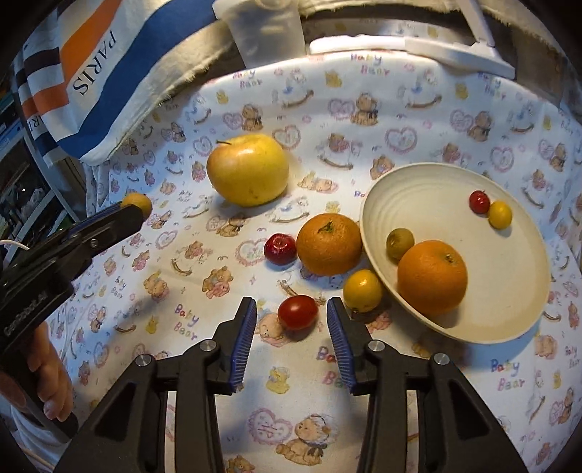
Input: What's the depth to point (174, 215)?
Output: 28.3 centimeters.
Input: Which has the larger distance to the camera, point (135, 94) or point (421, 255)?
Output: Point (135, 94).
Input: Would you say point (247, 112) lies more than 33 centimeters from where the camera is?
Output: No.
